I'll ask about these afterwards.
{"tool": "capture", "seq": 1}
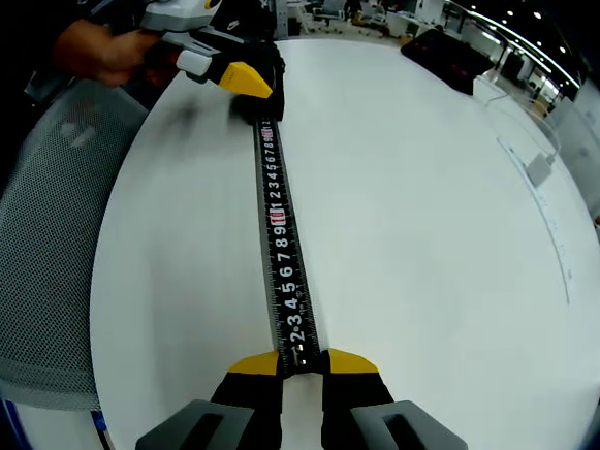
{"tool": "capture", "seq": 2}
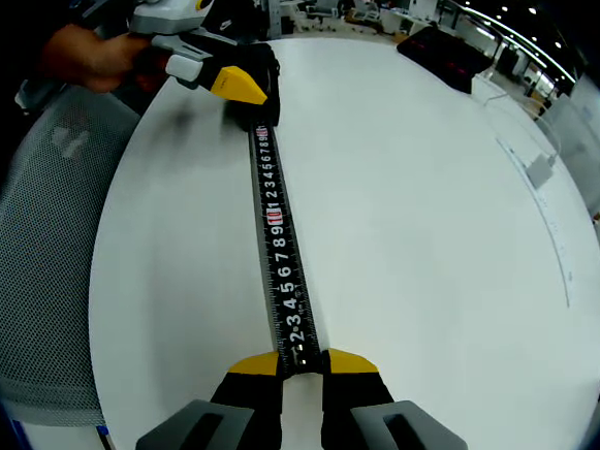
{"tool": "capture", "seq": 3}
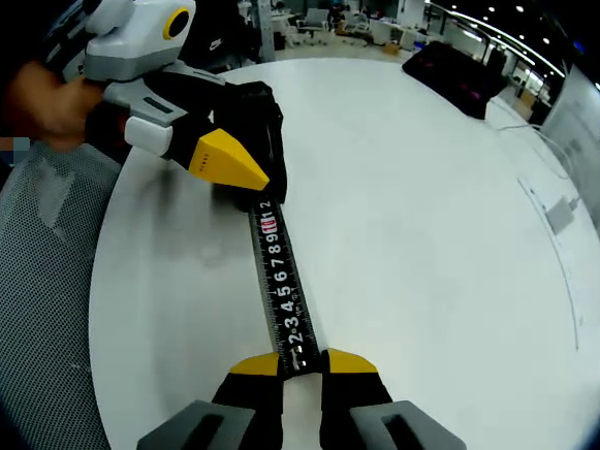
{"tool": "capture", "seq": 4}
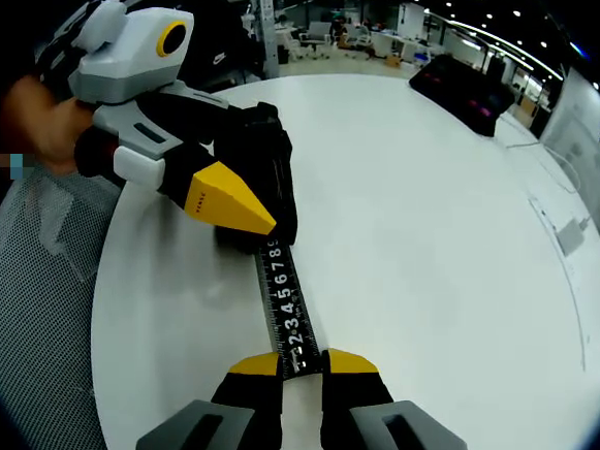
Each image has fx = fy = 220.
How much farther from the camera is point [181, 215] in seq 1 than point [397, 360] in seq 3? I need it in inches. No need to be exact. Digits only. 2
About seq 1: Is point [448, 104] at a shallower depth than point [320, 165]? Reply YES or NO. NO
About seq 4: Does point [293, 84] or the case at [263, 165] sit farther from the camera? point [293, 84]
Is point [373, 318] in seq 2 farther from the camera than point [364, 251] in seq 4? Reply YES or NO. NO
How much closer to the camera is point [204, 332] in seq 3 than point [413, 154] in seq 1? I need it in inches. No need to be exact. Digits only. 3
